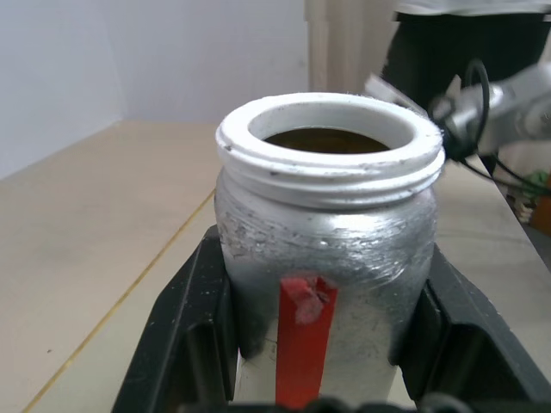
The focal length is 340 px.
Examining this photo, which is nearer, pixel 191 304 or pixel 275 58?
pixel 191 304

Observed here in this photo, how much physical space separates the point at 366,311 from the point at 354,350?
10 millimetres

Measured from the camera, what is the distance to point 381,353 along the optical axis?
0.07 metres

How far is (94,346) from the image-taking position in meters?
0.27

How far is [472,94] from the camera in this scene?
0.979 ft

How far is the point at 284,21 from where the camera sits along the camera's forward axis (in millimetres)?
833

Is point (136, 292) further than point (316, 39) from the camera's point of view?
No

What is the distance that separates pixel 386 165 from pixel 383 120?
0.02 m

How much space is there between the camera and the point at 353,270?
2.20 inches

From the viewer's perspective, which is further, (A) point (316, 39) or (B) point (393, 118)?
(A) point (316, 39)

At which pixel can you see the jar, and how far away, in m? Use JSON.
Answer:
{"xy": [322, 284], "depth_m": 0.057}

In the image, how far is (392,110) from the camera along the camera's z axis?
0.223 feet

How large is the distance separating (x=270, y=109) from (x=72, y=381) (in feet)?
0.89

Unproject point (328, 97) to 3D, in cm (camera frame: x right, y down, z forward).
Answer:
(1.1, -2.3, 7.1)

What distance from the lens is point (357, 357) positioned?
2.60 inches

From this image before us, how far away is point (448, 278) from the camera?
68 millimetres

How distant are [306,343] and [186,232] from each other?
0.34 m

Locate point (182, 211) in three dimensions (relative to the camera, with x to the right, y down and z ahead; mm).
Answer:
(-117, 4, 428)
